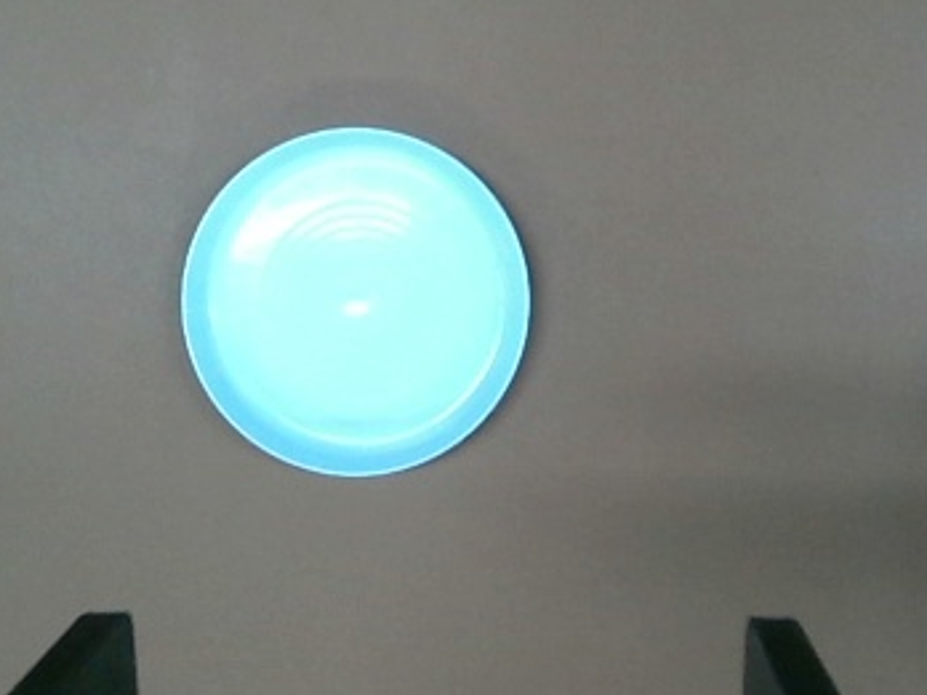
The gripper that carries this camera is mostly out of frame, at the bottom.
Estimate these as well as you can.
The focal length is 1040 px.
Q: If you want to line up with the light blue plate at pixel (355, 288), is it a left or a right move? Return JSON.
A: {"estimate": "left"}
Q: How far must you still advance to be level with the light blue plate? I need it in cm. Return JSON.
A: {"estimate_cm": 40.2}
